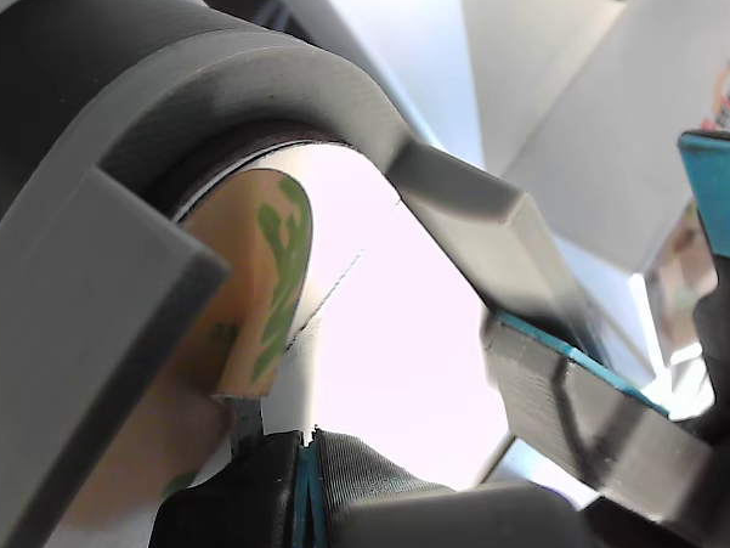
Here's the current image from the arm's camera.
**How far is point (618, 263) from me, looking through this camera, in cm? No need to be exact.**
Approx. 32cm.

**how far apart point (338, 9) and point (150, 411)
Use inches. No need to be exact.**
Approx. 7in.

